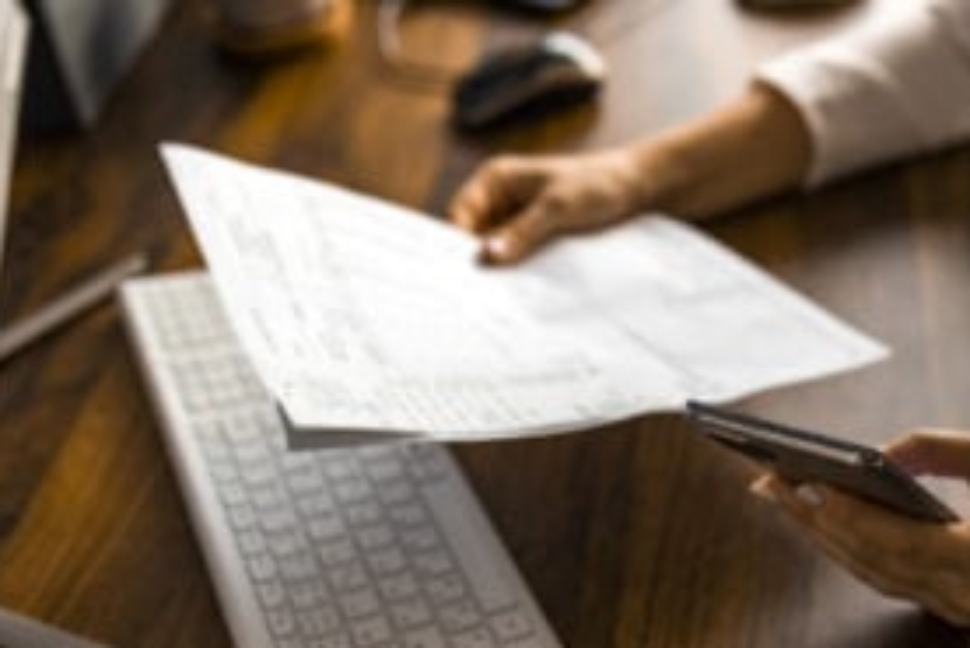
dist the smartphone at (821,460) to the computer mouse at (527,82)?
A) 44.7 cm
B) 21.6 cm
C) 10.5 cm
A) 44.7 cm
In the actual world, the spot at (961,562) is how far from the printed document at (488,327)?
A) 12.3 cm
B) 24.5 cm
B) 24.5 cm
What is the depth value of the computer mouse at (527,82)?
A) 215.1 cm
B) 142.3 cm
B) 142.3 cm
